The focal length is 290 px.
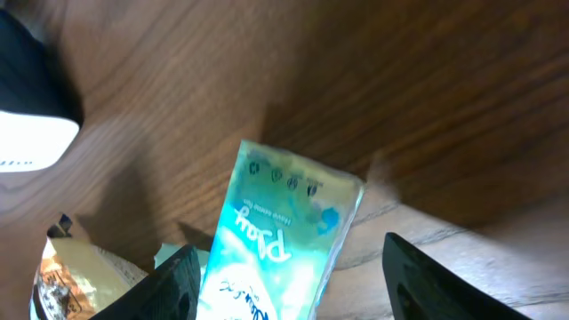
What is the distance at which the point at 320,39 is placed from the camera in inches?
4.66

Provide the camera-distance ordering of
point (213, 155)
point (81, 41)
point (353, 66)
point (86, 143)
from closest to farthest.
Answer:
point (353, 66) → point (213, 155) → point (81, 41) → point (86, 143)

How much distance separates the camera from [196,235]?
178 millimetres

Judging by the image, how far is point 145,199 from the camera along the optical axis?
199 millimetres

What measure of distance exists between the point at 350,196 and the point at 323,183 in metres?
0.01

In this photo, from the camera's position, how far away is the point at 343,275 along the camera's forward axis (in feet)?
0.43

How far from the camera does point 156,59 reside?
169mm

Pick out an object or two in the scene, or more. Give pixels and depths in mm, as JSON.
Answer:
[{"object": "teal packet", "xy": [276, 240], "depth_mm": 105}, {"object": "scanner", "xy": [31, 133], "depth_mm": 205}]

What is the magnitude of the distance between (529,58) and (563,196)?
0.145ft

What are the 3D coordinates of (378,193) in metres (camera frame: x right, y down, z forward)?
(0.039, 0.014, 0.118)

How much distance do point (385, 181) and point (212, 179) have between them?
0.09 metres

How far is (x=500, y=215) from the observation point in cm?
9.8

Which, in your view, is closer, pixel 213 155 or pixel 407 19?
pixel 407 19

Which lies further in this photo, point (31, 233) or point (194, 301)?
point (31, 233)

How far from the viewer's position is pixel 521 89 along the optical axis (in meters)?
0.09

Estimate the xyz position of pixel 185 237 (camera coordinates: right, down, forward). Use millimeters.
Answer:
(-62, 51, 184)

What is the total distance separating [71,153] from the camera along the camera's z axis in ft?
0.79
